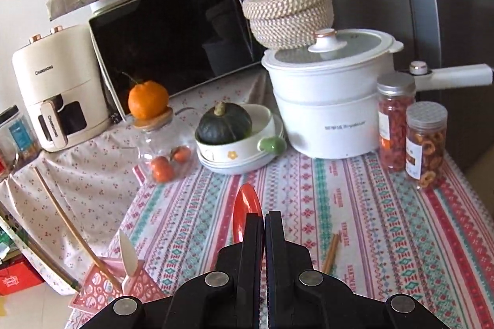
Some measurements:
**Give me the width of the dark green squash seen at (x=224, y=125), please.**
Looks like 10.0 centimeters.

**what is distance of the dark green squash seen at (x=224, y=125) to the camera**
Roughly 51.7 centimeters from the viewpoint.

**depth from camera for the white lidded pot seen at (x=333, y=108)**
Around 43.7 centimeters.

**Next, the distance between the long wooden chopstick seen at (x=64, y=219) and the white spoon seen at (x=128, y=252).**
They're about 10.6 centimeters apart.

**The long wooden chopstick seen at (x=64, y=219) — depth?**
Approximately 27.5 centimeters.

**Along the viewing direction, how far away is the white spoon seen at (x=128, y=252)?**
Estimated at 24.8 centimeters.

